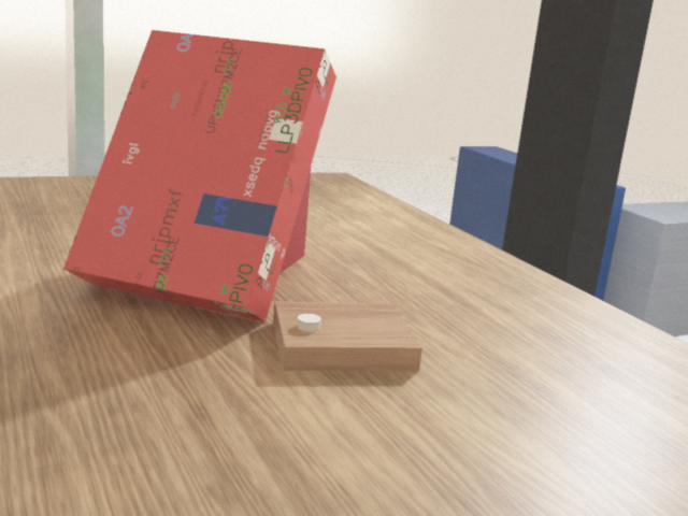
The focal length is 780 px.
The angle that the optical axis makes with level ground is 18°.
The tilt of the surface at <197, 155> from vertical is 34°.
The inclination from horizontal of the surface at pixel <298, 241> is 90°.
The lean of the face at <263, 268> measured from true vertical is 2°.
